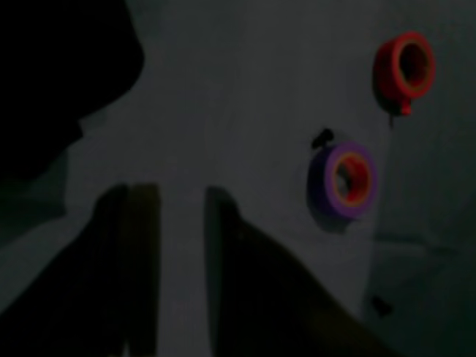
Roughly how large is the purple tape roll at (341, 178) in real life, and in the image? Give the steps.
True size ≈ 4.9 cm
Opposite edges: (342, 143), (342, 217)
Size in the image = 217 - 143 = 74 px
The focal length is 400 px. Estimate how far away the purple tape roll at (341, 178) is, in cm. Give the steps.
Distance = focal length · true size / size in the image = 400 · 4.9 / 74 = 26.5 cm
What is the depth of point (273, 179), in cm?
25.4
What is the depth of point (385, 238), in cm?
30.9
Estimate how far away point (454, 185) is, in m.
0.351
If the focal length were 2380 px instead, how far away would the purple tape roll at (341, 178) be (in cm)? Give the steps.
Distance = focal length · true size / size in the image = 2380 · 4.9 / 74 = 157.6 cm
